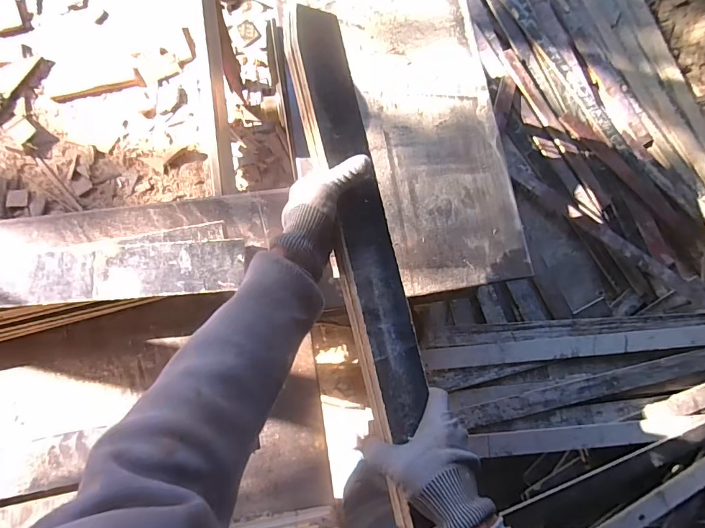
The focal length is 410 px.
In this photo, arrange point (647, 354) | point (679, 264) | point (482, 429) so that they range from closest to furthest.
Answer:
point (482, 429), point (647, 354), point (679, 264)

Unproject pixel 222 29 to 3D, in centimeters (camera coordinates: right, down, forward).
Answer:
(-34.3, -62.2, 109.8)

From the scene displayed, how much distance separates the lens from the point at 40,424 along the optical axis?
628mm

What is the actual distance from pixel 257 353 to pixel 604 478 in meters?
1.429

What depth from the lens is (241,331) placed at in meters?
0.373

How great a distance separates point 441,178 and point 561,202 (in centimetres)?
100.6

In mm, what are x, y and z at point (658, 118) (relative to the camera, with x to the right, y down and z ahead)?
(1283, -611, 1688)

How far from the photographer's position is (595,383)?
1.376m

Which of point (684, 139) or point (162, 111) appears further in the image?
point (684, 139)

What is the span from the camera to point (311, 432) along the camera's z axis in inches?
25.77

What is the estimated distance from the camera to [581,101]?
1569 millimetres

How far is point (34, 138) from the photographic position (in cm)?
77.1

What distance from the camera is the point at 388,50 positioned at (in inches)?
31.05

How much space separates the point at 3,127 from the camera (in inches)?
30.22

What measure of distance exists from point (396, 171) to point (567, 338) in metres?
1.025

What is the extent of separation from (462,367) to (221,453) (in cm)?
114.4

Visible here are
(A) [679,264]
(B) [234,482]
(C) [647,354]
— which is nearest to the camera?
(B) [234,482]

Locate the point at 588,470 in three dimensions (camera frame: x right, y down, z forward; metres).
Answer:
(0.759, 0.664, 1.315)

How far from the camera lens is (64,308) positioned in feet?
1.919

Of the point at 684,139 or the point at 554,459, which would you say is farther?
the point at 684,139

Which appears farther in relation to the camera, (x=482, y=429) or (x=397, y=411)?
(x=482, y=429)

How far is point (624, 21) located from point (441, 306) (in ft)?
4.652

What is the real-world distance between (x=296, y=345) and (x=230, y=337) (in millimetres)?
68
